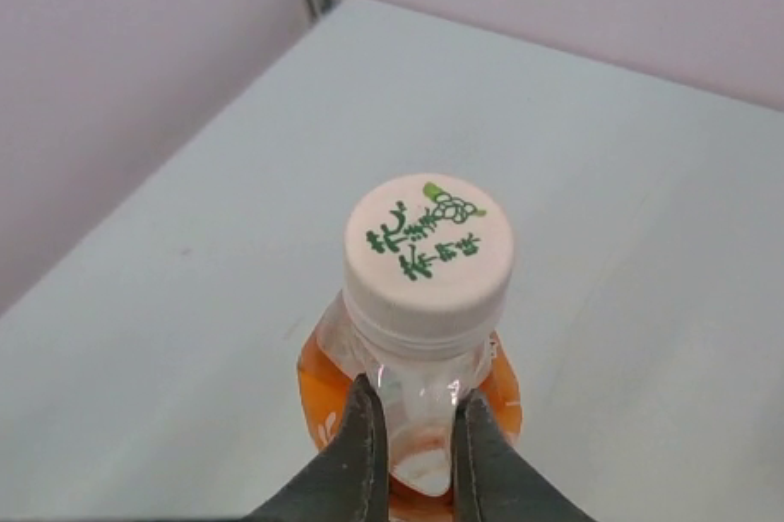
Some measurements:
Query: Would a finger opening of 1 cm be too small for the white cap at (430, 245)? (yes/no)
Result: Yes.
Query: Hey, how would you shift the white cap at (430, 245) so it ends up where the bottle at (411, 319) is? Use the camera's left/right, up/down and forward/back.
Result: Left by 0.3 cm; down by 1.2 cm; back by 0.3 cm.
